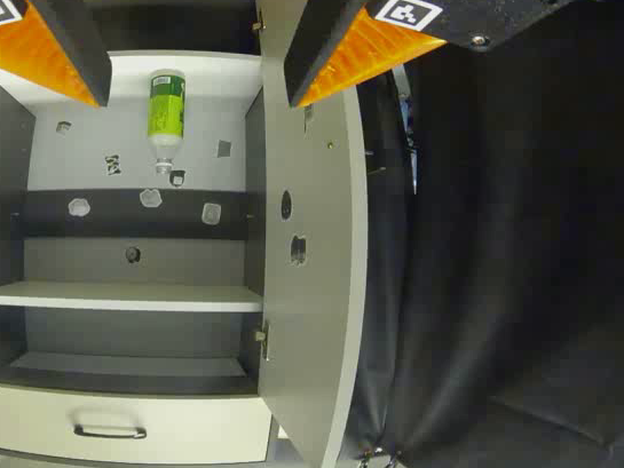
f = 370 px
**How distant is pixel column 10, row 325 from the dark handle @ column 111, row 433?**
~12.8 in

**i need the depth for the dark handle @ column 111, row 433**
~16.1 in

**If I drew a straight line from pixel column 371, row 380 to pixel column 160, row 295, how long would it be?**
~26.8 in

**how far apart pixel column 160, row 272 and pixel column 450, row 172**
~27.7 in

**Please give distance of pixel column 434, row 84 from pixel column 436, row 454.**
~40.7 in

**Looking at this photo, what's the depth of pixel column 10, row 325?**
~19.4 in

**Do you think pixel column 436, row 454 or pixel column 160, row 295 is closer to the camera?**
pixel column 160, row 295

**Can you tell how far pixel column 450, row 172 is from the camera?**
~32.0 in

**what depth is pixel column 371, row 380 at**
~37.1 in

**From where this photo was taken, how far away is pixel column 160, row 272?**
~27.5 in

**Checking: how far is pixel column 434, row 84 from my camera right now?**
~32.9 in

